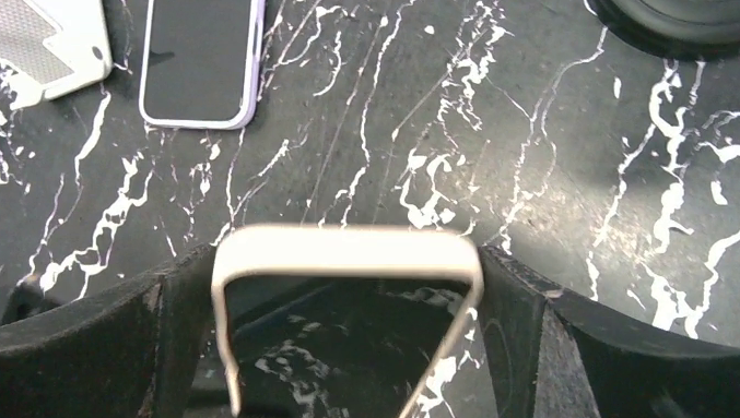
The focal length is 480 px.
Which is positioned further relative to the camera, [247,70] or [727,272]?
[247,70]

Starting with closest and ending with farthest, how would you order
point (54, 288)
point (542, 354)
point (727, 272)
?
point (542, 354), point (727, 272), point (54, 288)

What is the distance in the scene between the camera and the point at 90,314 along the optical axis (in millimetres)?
88

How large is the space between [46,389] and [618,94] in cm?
25.6

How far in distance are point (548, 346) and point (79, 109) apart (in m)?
0.337

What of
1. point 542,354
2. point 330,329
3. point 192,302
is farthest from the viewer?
point 330,329

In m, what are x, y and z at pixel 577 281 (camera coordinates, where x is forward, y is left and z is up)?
(0.239, -0.105, -0.036)

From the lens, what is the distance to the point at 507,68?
25.1cm

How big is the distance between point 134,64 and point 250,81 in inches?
3.68

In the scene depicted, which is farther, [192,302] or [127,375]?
[192,302]

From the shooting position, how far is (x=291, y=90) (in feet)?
0.920

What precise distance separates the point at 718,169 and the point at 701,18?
72 mm

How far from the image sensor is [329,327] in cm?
14.9

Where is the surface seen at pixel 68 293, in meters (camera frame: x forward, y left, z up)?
(0.314, 0.201, -0.056)

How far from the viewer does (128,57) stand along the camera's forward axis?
0.309 meters

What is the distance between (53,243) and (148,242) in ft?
0.249

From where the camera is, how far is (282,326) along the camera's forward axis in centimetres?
14.6

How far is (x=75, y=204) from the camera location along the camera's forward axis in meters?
0.315

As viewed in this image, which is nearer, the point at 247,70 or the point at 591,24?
the point at 591,24

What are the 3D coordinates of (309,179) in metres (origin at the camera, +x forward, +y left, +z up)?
(0.275, 0.035, 0.017)

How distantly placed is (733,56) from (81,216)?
38.7 centimetres

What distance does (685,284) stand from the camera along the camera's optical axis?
0.227 m

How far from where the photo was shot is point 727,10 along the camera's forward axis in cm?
21.1
